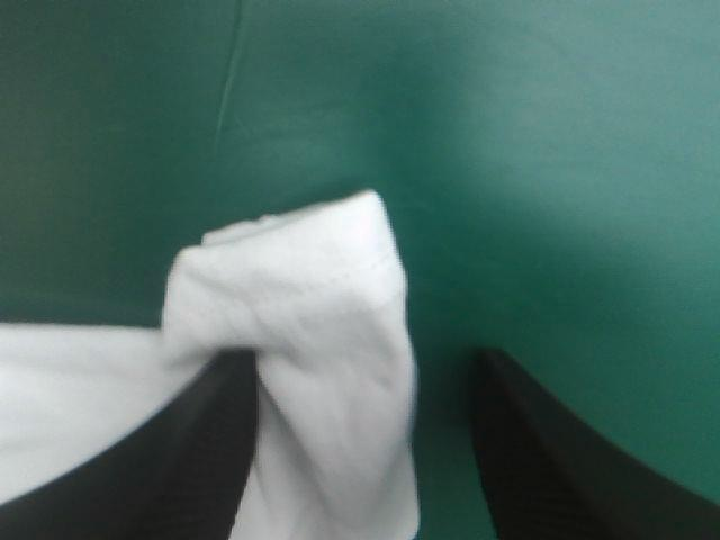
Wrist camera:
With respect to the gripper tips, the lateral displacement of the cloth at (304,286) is 1.2 centimetres left.
